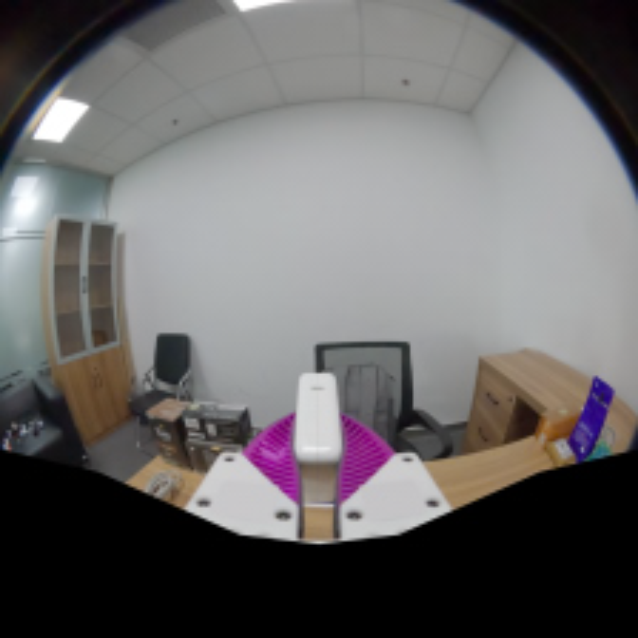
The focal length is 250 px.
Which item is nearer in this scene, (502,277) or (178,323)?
(502,277)

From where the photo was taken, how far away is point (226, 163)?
1481mm

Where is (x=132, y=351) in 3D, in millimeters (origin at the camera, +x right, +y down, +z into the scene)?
(-1747, 315, 1821)

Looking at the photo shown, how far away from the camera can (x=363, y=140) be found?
1.353m

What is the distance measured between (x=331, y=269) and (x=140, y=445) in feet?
6.529

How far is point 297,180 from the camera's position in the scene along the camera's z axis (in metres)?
1.449

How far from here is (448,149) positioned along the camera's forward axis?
4.184 feet

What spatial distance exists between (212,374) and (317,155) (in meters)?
1.733

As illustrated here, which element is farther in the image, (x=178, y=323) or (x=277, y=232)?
(x=178, y=323)

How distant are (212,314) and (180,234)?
67.1cm

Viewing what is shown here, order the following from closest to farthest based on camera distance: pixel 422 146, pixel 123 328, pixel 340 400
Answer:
pixel 340 400
pixel 422 146
pixel 123 328

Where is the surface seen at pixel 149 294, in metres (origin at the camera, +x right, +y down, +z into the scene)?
(-1.403, -0.193, 1.704)

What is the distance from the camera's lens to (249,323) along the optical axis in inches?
63.85

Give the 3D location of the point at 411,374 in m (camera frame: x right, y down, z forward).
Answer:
(0.385, 0.236, 0.976)

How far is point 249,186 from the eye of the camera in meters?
1.489

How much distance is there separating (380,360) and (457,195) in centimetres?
124.6

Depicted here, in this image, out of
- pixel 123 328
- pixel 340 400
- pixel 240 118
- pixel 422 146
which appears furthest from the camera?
pixel 123 328

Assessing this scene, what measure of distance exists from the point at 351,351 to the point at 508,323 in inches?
49.75

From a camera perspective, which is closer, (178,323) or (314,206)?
(314,206)

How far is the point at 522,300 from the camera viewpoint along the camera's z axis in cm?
120.2

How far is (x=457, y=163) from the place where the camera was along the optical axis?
1288 millimetres

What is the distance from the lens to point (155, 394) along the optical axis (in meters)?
1.547

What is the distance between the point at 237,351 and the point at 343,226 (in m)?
1.091
